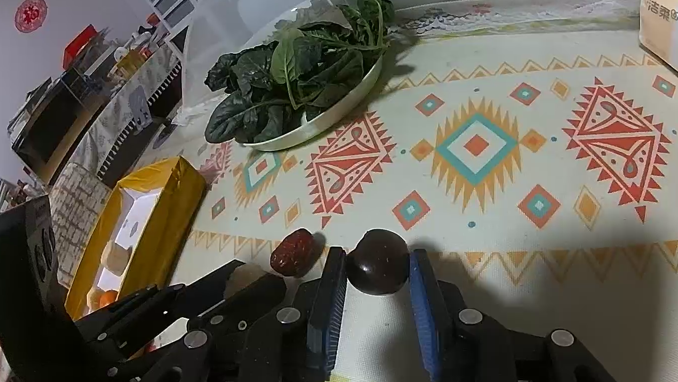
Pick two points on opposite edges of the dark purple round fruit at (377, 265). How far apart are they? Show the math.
Actual size ≈ 2.7 cm
Edge pixels: (377, 229), (377, 295)
Apparent size = 295 − 229 = 66 px
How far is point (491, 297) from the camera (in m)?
0.125
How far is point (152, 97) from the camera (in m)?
1.226
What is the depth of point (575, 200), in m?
0.132
